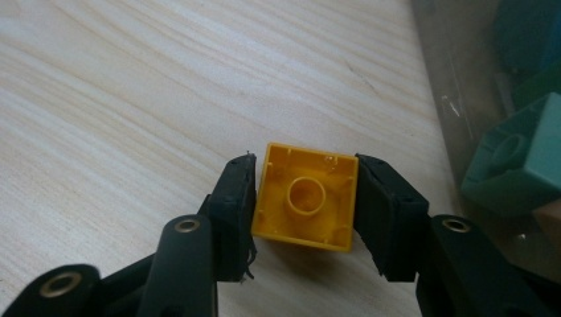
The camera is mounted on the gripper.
[request] depth of point [25, 152]
Measure in inches. Answer in JSON.
[reply] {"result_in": 4.8}
[request] Is distance camera to the yellow brick near [307, 198] smaller than 7 inches? Answer in JSON.
[reply] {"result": true}
[request] Find the depth of the teal brick near [523, 164]. Measure in inches. Answer in JSON.
[reply] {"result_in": 3.5}
[request] Distance of point [60, 95] relative to the yellow brick near [307, 198]? Measure in inches. Answer in JSON.
[reply] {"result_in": 4.8}
[request] Would you say point [320, 124] sits under 4 inches away from the camera? Answer in JSON.
[reply] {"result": false}
[request] What depth does the camera see point [417, 15] at? Measure in inches. Answer in JSON.
[reply] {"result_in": 5.8}
